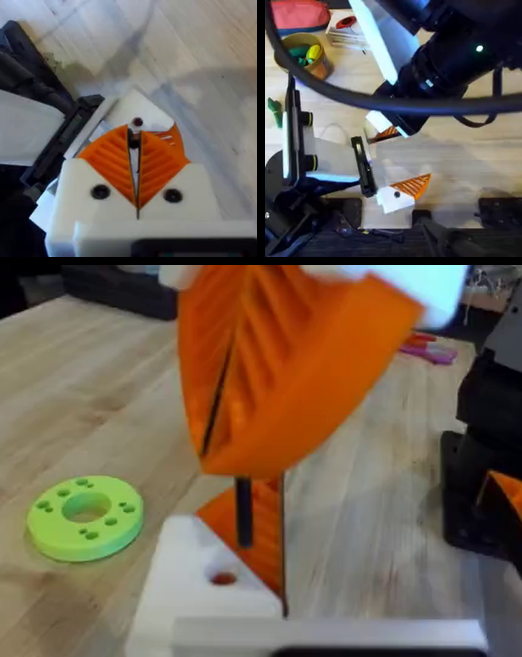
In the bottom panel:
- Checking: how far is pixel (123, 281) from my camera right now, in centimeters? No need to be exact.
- Estimated at 79cm.
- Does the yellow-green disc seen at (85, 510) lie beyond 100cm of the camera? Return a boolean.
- False
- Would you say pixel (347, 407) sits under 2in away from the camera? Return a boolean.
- False
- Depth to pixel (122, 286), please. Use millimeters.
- About 796mm from the camera.
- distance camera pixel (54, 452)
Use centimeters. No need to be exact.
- It's about 47cm away.
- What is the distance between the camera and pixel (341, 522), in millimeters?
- The depth is 416mm.
